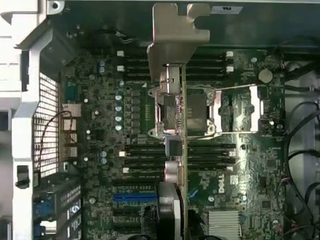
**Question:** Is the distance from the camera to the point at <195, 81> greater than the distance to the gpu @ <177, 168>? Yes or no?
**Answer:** yes

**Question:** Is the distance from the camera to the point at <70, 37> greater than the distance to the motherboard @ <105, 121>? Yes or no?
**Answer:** no

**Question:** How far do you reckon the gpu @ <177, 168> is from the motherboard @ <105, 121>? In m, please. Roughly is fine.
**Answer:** 0.25 metres

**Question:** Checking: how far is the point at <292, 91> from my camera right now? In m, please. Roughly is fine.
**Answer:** 0.40 metres

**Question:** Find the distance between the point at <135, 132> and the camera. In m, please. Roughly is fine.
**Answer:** 0.37 metres

